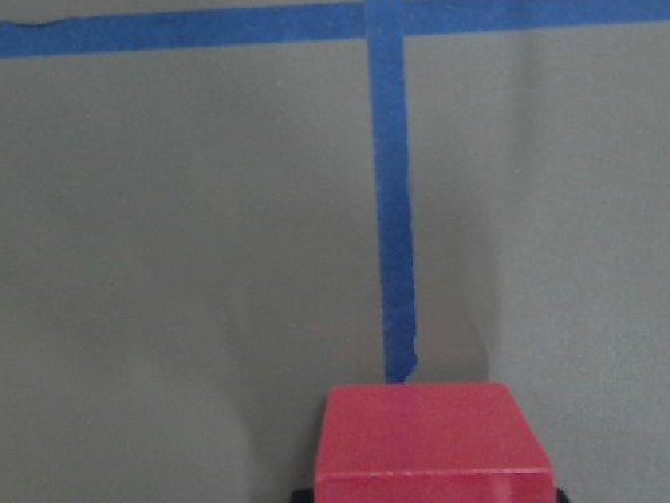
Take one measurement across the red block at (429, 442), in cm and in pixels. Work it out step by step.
Physical span ≈ 5.0 cm
Endpoints: (320, 442), (538, 442)
Apparent span = 538 - 320 = 218 px
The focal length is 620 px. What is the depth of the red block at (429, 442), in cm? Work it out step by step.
Depth = focal length × physical span / apparent span = 620 × 5.0 / 218 = 14.2 cm
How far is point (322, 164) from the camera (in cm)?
17.6
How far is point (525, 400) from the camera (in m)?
0.184
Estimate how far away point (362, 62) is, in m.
0.174
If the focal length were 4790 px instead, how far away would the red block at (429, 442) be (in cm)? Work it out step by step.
Depth = focal length × physical span / apparent span = 4790 × 5.0 / 218 = 109.9 cm
